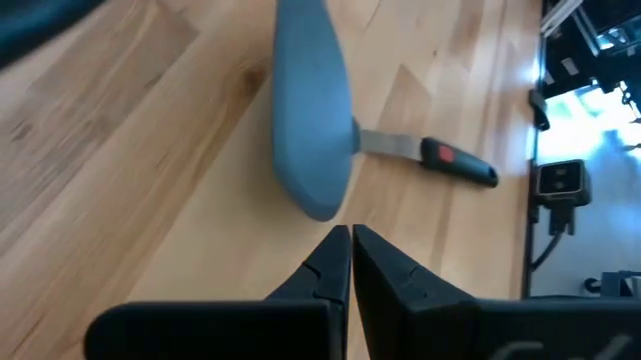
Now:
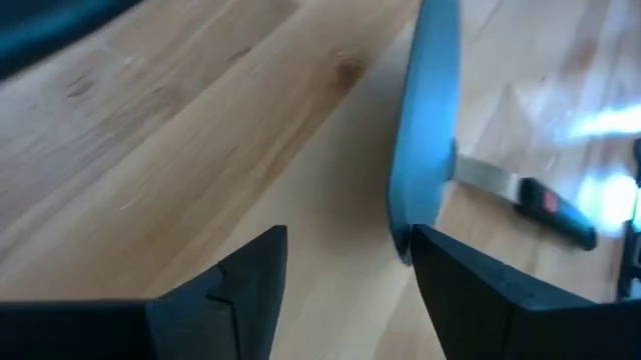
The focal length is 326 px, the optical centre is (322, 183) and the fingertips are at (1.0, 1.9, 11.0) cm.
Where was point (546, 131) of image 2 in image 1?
[444, 95]
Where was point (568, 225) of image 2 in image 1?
[467, 170]
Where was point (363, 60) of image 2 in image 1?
[264, 66]
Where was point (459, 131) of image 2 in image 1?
[357, 111]
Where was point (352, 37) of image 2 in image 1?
[250, 49]
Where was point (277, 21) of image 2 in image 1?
[182, 48]
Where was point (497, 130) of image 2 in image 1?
[398, 102]
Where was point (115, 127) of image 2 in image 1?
[57, 158]
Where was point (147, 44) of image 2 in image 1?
[72, 86]
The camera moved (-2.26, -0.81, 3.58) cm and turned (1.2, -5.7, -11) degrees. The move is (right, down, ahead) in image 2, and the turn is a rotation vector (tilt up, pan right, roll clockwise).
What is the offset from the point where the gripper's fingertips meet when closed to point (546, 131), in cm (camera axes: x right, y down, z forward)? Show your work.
In image 1: (444, 95)
Lens distortion: small
With the camera's turn undone = (444, 95) rotated by (-1.2, 5.7, 11) degrees = (496, 127)
Disparity in x = 496 - 546 = -50 px
Pixels from centre = 496 - 322 = 174 px
Depth = (focal length * move right - pixels from centre * move ahead) / disparity = (326 * (-2.26) - 174 * 3.58) / (-50) = (-736.76 - 622.92) / (-50) = -1359.68 / (-50) = 27.2 cm
Right of the camera: about 18.9 cm
Down from the camera: about -4.4 cm
Offset = (right, down, depth) - fingertips = (18.9, -4.4, 27.2) - (1.0, 1.9, 11.0) = (17.9, -6.3, 16.2) cm
If I closed now, would that point be between the fingertips? no
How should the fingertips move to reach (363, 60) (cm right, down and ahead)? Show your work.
In image 1: (264, 66)
Lens distortion: small
With the camera's turn undone = (264, 66) rotated by (-1.2, 5.7, 11) degrees = (319, 69)
Disparity in x = 319 - 363 = -44 px
Pixels from centre = 319 - 322 = -3 px
Depth = (focal length * move right - pixels from centre * move ahead) / disparity = (326 * (-2.26) - (-3) * 3.58) / (-44) = (-736.76 - (-10.74)) / (-44) = -726.02 / (-44) = 16.5 cm
Right of the camera = (x - centre x) * depth / focal length = (363 - 322) * 16.5 / 326 = 2.1 cm
Down from the camera = (y - centre y) * depth / focal length = (60 - 183) * 16.5 / 326 = -6.2 cm
Offset = (right, down, depth) - fingertips = (2.1, -6.2, 16.5) - (1.0, 1.9, 11.0) = (1.1, -8.1, 5.5) cm
If I closed now, would that point be between the fingertips? no
